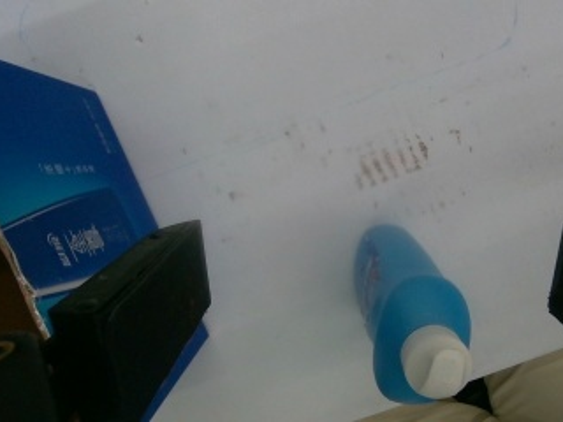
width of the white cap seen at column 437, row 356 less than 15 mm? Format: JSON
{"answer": false}
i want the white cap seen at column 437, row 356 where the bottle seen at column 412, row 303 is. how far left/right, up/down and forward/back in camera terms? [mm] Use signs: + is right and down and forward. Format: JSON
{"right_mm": -5, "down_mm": -17, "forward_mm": 30}
